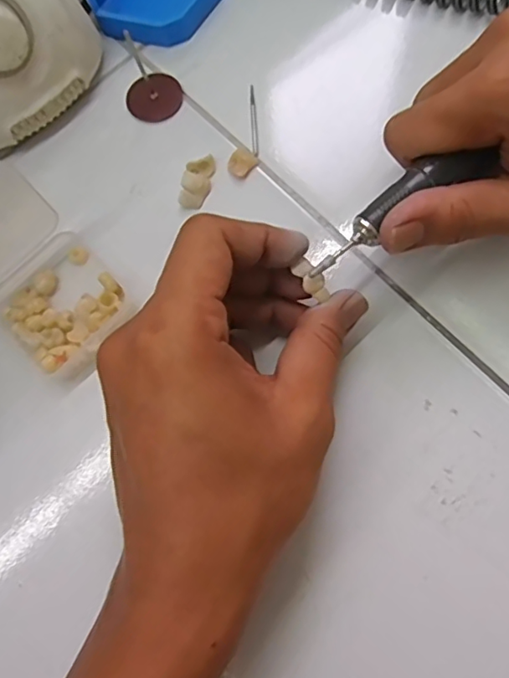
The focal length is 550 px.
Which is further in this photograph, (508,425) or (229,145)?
(229,145)

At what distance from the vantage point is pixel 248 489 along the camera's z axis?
0.597ft

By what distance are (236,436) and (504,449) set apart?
0.426ft

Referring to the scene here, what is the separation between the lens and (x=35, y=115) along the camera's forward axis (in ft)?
0.91

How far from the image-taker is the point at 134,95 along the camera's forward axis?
295mm

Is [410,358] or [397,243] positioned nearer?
[397,243]

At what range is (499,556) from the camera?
0.758 ft

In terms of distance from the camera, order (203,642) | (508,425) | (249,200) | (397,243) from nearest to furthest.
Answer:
1. (203,642)
2. (397,243)
3. (508,425)
4. (249,200)

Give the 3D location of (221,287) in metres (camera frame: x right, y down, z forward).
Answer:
(-0.012, -0.018, 0.193)

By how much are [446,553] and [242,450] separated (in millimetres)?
112

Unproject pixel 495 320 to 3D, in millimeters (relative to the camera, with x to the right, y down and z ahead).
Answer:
(113, -9, 251)

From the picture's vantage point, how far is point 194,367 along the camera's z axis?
178 millimetres

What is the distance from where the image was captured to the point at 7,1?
245 millimetres

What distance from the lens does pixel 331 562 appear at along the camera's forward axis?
230 millimetres

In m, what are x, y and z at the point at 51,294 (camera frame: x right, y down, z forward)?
(-0.100, -0.023, 0.273)

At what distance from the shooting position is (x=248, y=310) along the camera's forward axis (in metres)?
0.24

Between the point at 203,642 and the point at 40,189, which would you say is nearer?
the point at 203,642

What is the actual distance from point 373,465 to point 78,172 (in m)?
0.21

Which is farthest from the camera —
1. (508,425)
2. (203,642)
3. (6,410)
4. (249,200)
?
(6,410)

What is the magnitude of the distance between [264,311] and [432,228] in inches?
3.14

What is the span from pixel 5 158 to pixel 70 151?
34 millimetres

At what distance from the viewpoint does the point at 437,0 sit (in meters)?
0.29

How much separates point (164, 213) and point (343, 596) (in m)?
0.20
